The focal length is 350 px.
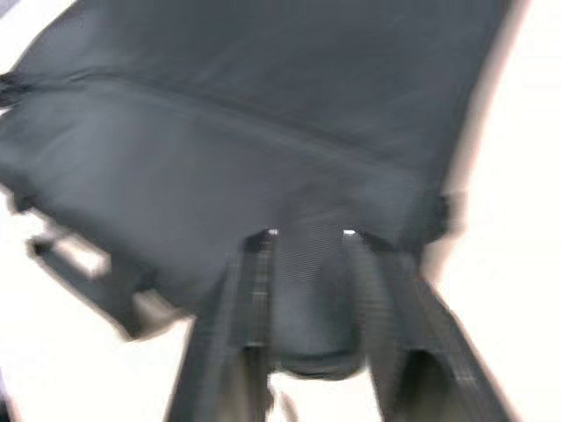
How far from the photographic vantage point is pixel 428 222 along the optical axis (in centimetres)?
15.6

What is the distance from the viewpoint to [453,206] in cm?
15.9

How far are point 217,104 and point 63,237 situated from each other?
5.68 inches

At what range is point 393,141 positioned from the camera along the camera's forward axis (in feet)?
0.560

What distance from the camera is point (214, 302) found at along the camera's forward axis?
0.069 metres

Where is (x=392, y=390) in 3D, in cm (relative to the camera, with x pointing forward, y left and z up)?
(6.6, -2.2, -3.5)

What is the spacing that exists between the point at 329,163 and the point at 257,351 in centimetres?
12.7

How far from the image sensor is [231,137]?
0.199 meters

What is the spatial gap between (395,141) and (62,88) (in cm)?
25.3

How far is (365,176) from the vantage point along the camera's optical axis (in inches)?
6.62

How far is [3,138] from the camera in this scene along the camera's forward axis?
0.905 feet

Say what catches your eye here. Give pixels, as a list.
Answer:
- fabric (307, 291)

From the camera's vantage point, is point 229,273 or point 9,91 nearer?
point 229,273

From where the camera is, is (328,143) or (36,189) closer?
(328,143)

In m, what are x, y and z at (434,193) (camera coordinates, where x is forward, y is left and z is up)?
(0.159, -0.071, 0.008)

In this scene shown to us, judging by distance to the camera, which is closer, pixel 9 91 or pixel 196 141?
pixel 196 141

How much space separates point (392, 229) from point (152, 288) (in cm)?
13.8

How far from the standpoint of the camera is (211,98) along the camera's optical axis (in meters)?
0.211
